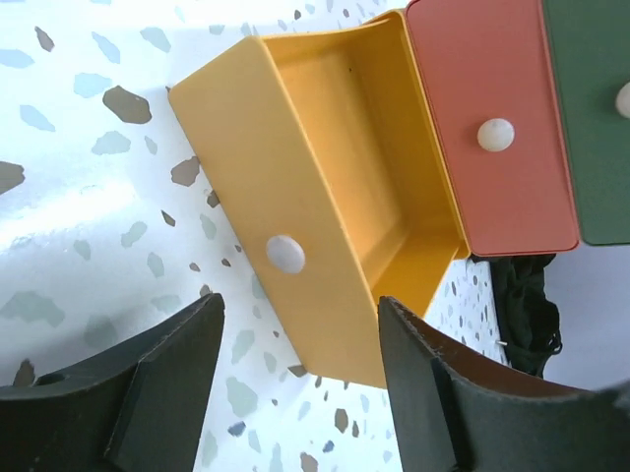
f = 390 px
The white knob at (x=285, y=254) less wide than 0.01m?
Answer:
No
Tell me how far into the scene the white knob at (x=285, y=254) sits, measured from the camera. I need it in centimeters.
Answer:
Approx. 18.8cm
